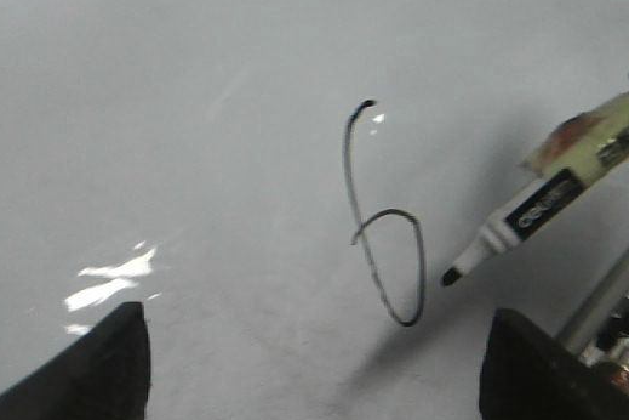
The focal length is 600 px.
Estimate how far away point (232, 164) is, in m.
0.239
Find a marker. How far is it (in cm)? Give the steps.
Position in the image: (594, 141)
Endpoints: (553, 132), (593, 183)
Size in the image = √((593 - 553)² + (183 - 132)²) = 65 px
Real size ≈ 2.8 cm
Distance = focal length · real size / size in the image = 600 · 2.8 / 65 = 25.8 cm
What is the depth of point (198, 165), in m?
0.230
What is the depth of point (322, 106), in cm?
26.7
